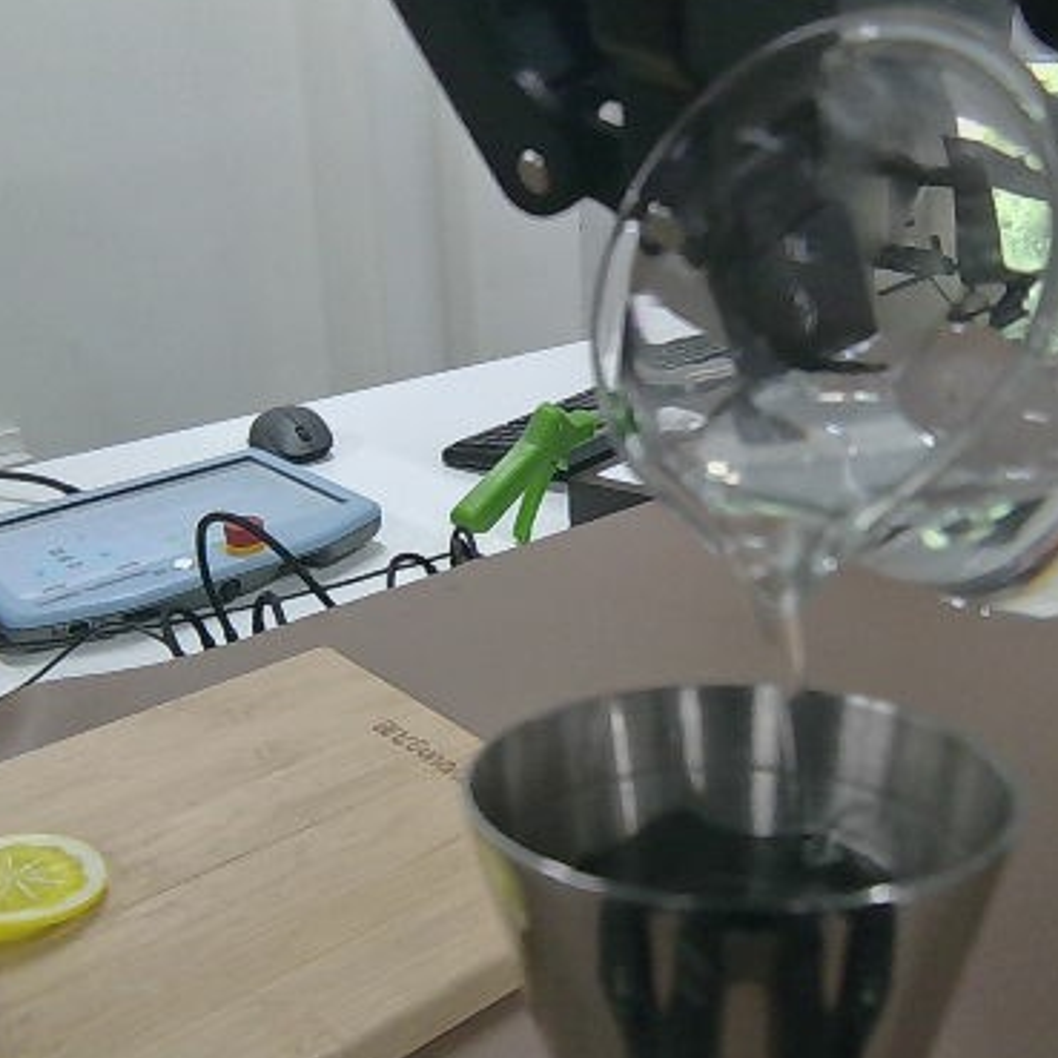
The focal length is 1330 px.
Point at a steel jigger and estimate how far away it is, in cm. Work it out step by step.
Position in the image: (738, 964)
Edge pixels: (520, 950), (973, 950)
Apparent size = 973 - 520 = 453 px
Actual size ≈ 3.8 cm
Depth = focal length · actual size / apparent size = 1330 · 3.8 / 453 = 11.2 cm
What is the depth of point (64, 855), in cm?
47.5
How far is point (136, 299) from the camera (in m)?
2.626
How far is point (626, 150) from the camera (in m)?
0.188
